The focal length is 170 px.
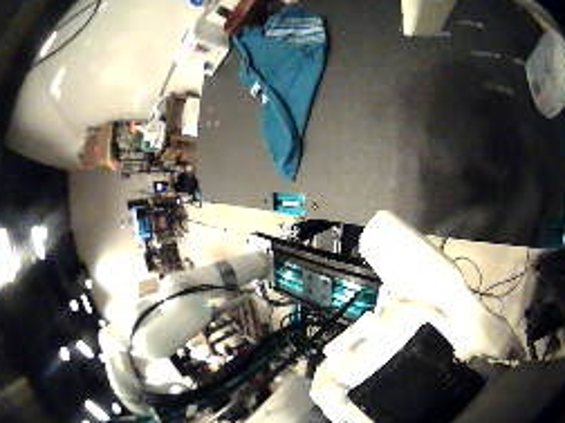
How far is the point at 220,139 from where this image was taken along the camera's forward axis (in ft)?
1.84

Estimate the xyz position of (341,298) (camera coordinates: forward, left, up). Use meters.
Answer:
(0.384, -0.143, -0.223)

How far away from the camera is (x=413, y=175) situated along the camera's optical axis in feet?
0.62

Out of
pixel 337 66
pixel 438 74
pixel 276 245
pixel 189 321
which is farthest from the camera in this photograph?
pixel 276 245

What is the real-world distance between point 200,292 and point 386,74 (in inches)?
22.12

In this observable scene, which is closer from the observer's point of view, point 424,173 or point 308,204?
point 424,173

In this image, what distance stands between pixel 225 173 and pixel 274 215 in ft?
3.63

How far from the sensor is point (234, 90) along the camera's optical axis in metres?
0.48

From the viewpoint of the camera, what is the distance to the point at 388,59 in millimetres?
174

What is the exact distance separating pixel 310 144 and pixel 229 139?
320 millimetres

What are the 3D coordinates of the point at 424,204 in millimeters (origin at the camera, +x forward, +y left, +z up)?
(184, -193, 8)

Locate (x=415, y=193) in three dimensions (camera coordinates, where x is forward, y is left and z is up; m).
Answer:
(0.191, -0.183, 0.024)

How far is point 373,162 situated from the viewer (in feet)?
0.75

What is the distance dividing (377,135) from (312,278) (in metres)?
0.37

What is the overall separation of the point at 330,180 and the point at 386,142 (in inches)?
4.47

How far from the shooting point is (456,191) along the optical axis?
14.9cm

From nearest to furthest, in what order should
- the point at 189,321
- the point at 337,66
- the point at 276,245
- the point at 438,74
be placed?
the point at 438,74 < the point at 337,66 < the point at 189,321 < the point at 276,245

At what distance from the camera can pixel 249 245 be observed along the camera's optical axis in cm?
61.6

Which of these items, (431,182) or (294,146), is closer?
(431,182)

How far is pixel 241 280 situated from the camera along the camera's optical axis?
0.48 meters

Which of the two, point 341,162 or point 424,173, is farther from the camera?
point 341,162

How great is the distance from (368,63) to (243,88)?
381 millimetres

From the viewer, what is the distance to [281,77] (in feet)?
1.03
